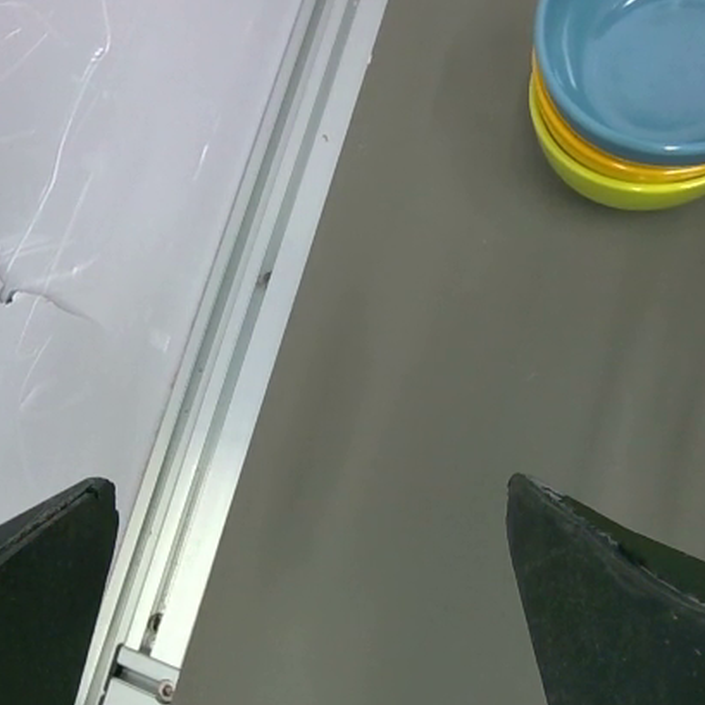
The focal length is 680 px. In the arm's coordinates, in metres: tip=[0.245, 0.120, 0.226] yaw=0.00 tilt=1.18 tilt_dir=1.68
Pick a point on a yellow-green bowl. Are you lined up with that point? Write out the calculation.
Yellow-green bowl: at (623, 195)
Where the gripper would land if it went straight down: (422, 556)
Gap right in the image: about 0.106 m
Gap up in the image: about 0.154 m
Image right, in the arm's axes = (cos(yaw), sin(yaw)) = (cos(0.00), sin(0.00)) = (1.000, 0.000)
Image up, in the arm's axes = (-sin(yaw), cos(yaw)) = (0.000, 1.000)
Move = gap right * image right + gap up * image up = 0.106 * (1.000, 0.000) + 0.154 * (0.000, 1.000) = (0.106, 0.154) m
New position = tip + move = (0.245, 0.120) + (0.106, 0.154) = (0.351, 0.274) m
Length of the move = sqrt(0.106^2 + 0.154^2) = 0.187 m
Lined up (within 0.02 m)? 0.187 >= 0.02, so no
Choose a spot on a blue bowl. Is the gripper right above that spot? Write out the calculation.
Blue bowl: at (667, 76)
Where the gripper would land if it went straight down: (422, 556)
Gap right in the image: about 0.127 m
Gap up in the image: about 0.197 m
Image right, in the arm's axes = (cos(yaw), sin(yaw)) = (cos(0.00), sin(0.00)) = (1.000, 0.000)
Image up, in the arm's axes = (-sin(yaw), cos(yaw)) = (0.000, 1.000)
Move = gap right * image right + gap up * image up = 0.127 * (1.000, 0.000) + 0.197 * (0.000, 1.000) = (0.127, 0.197) m
New position = tip + move = (0.245, 0.120) + (0.127, 0.197) = (0.372, 0.317) m
Length of the move = sqrt(0.127^2 + 0.197^2) = 0.234 m
Lined up (within 0.02 m)? 0.234 >= 0.02, so no
